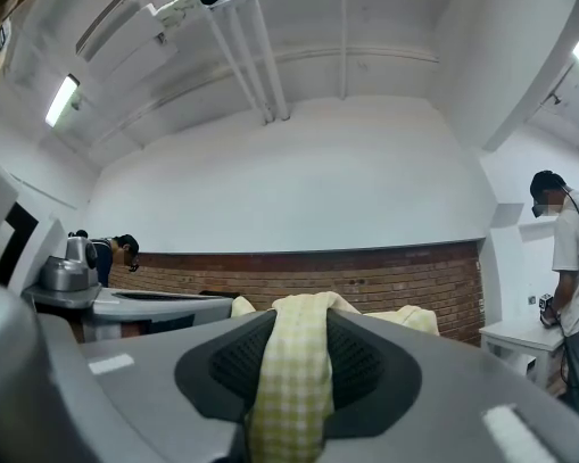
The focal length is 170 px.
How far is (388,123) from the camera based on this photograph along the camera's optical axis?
1.336 metres

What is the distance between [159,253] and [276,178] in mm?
1361

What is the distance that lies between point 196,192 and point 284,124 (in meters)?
1.116

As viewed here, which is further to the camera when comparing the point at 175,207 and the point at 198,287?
the point at 175,207

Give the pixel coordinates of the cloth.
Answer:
(288, 394)

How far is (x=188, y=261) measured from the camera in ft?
5.006

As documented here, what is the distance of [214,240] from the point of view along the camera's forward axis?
1.383m

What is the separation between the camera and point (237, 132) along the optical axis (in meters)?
1.693

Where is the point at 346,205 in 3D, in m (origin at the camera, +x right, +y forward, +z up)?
(0.420, 1.217, 0.194)

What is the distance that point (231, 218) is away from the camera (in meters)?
1.400

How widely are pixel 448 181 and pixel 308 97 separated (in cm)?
165.6

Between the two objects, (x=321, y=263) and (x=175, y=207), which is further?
(x=175, y=207)

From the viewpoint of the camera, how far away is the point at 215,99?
161.0 cm

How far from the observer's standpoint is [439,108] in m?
1.214

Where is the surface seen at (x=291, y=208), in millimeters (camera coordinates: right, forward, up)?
(16, 1305, 174)

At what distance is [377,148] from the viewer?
1287 mm

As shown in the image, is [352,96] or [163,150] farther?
[163,150]

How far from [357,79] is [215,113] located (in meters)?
1.681
